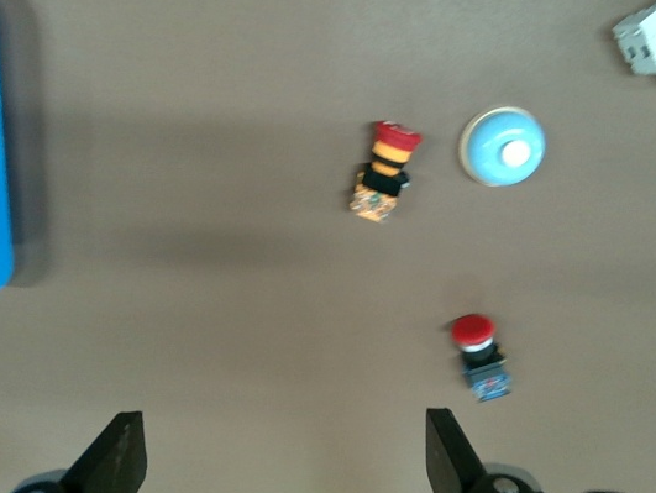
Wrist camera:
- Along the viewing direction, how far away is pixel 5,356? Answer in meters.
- 0.476m.
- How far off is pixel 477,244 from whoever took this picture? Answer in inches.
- 17.0in.
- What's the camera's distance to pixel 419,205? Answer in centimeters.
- 42.1cm.
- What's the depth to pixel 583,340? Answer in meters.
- 0.465m.
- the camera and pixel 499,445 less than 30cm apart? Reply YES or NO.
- NO.
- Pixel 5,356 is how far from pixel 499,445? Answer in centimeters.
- 52.1cm.
